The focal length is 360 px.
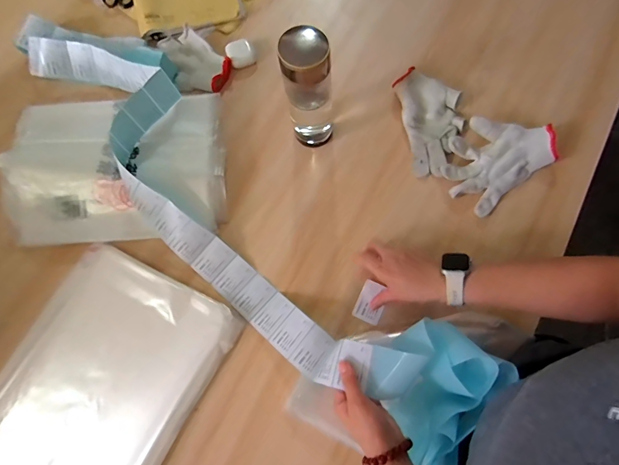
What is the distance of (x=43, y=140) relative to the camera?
1.914ft

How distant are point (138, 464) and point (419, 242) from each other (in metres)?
0.490

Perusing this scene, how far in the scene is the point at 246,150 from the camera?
588mm

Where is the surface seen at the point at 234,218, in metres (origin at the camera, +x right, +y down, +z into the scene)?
(-0.116, -0.022, 0.570)

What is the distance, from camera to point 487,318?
18.96 inches

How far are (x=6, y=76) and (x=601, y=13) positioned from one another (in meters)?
1.070

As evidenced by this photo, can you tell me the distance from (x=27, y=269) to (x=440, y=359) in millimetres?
609

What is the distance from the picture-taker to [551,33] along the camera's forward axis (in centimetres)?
58.1

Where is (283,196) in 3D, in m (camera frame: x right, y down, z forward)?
(-0.040, -0.058, 0.577)

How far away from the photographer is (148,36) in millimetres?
662

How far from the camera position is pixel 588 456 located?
206 millimetres

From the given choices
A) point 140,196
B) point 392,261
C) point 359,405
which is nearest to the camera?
point 359,405

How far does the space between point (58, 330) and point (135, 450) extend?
203 millimetres

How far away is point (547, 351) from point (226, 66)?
0.658 meters

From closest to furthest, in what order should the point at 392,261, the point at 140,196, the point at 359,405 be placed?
the point at 359,405 < the point at 392,261 < the point at 140,196

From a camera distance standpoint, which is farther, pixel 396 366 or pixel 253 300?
pixel 253 300

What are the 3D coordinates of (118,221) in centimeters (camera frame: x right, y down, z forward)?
(-28.5, -1.7, 56.3)

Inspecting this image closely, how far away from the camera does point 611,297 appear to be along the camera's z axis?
32.7cm

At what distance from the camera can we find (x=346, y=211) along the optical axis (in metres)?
0.560

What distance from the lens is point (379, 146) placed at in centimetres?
57.8

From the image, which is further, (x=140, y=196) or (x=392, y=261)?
(x=140, y=196)

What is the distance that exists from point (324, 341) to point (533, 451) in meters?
0.289

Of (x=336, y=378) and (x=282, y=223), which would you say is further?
(x=282, y=223)
